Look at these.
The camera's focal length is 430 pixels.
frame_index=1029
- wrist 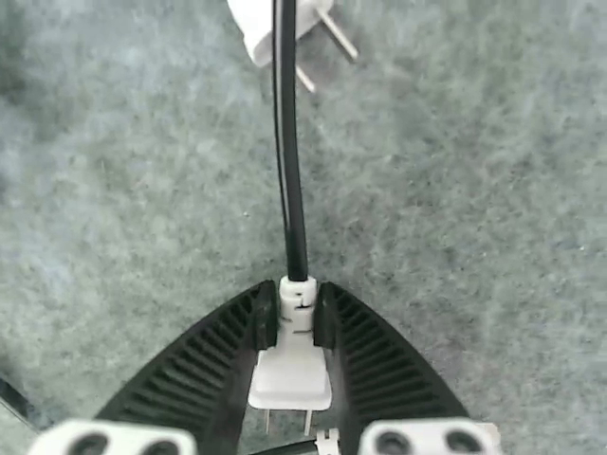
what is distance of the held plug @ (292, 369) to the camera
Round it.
5 inches.

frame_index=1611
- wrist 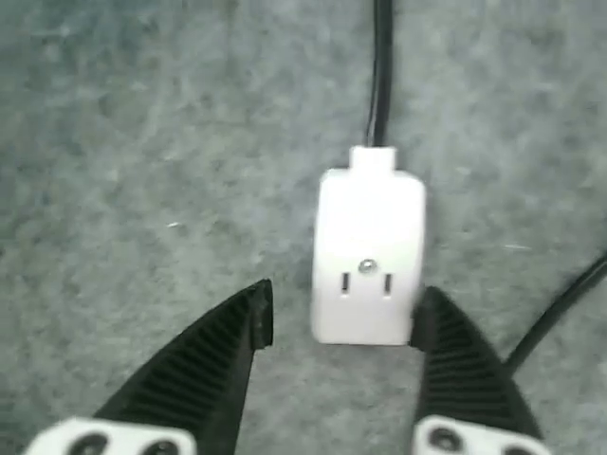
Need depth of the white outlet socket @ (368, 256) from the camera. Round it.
5 inches.

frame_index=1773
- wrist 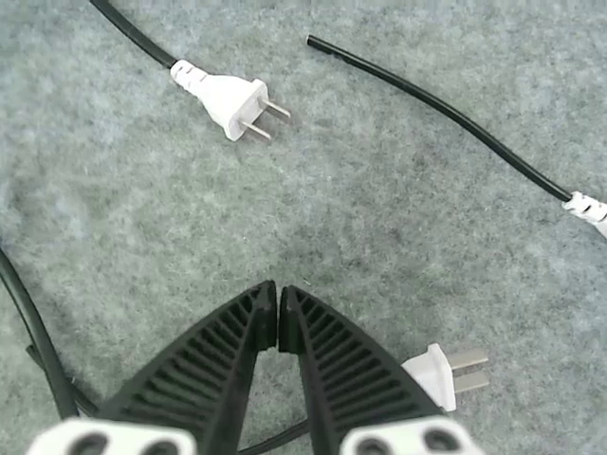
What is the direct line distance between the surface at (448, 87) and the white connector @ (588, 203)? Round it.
3 inches.

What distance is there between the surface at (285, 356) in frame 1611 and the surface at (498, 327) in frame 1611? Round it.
3 inches.

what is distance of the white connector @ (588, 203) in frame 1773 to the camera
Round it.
7 inches.

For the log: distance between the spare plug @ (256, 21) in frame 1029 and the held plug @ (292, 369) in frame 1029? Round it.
4 inches.

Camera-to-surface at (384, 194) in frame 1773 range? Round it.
7 inches.

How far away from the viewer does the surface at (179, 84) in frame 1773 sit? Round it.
7 inches.

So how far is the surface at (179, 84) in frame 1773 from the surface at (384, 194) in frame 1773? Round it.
4 inches.

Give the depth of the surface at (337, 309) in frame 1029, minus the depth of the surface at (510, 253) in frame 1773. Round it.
-2 inches.

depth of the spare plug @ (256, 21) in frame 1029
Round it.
4 inches.

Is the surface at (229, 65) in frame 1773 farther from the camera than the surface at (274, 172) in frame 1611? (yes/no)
Yes.

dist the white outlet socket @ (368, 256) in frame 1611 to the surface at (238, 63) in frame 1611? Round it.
3 inches.

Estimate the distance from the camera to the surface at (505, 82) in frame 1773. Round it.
7 inches.

